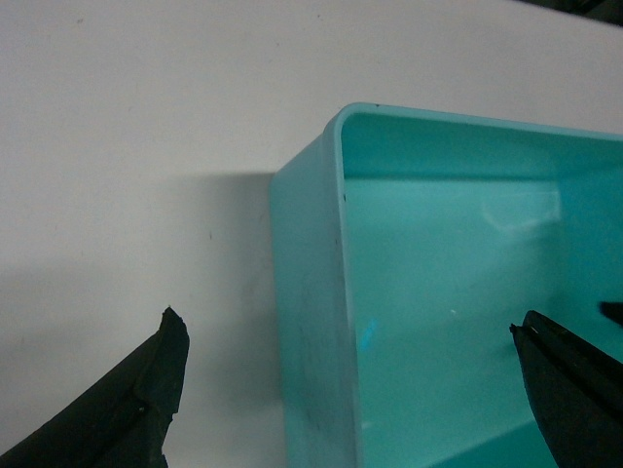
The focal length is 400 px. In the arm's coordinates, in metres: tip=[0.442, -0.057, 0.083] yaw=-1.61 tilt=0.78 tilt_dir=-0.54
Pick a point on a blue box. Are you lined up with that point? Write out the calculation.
Blue box: at (426, 226)
Going straight down, the gripper lands at: (235, 314)
Offset right in the picture ≈ 0.143 m
Offset up in the picture ≈ 0.057 m
Picture right, in the arm's axes = (cos(yaw), sin(yaw)) = (cos(-1.61), sin(-1.61)) = (-0.039, -0.999)
Picture up, in the arm's axes = (-sin(yaw), cos(yaw)) = (0.999, -0.039)
Move = offset right * picture right + offset up * picture up = 0.143 * (-0.039, -0.999) + 0.057 * (0.999, -0.039) = (0.051, -0.145) m
Target = tip + move = (0.442, -0.057) + (0.051, -0.145) = (0.493, -0.202) m
Distance to move = sqrt(0.051^2 + (-0.145)^2) = 0.154 m
Lined up (within 0.02 m)? 0.154 >= 0.02, so no
